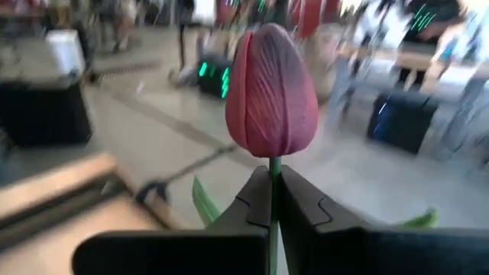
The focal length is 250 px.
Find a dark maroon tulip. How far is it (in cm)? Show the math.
Pixel: (271, 92)
Edge pixels: (271, 24), (271, 157)
Apparent size = 157 − 24 = 133 px
Physical size ≈ 4.8 cm
Depth = focal length × physical size / apparent size = 250 × 4.8 / 133 = 9.0 cm
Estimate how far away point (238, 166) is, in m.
2.106
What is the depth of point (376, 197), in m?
1.763
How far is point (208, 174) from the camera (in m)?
1.991
